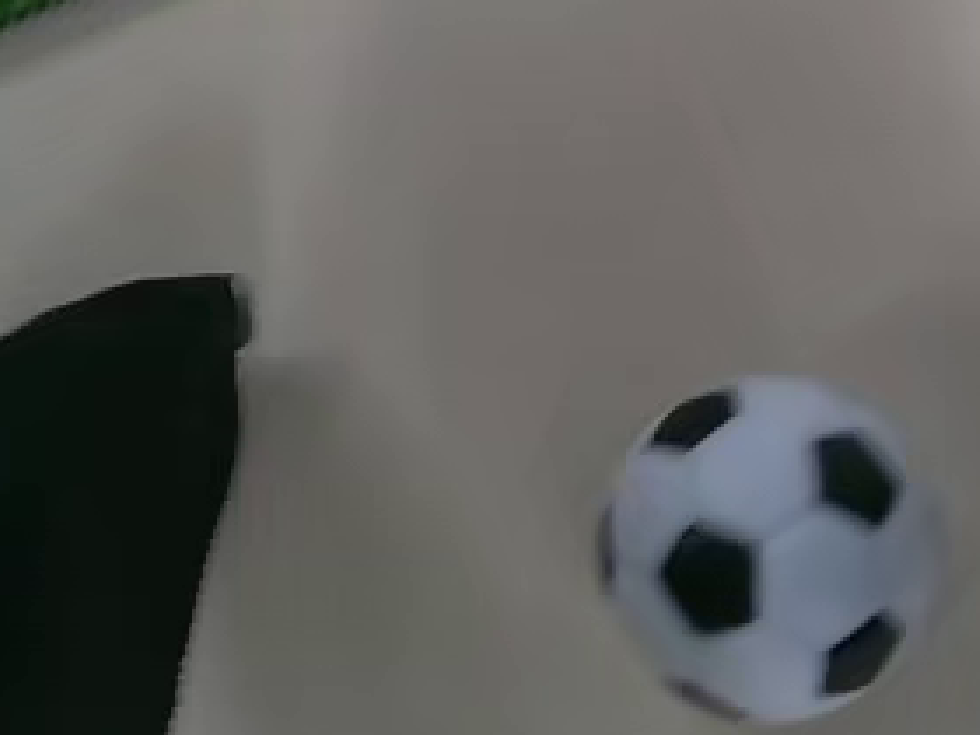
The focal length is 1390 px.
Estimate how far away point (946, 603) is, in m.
0.100
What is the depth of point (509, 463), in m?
0.102
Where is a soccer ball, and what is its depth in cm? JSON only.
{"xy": [771, 551], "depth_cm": 8.0}
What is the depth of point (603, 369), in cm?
10.5
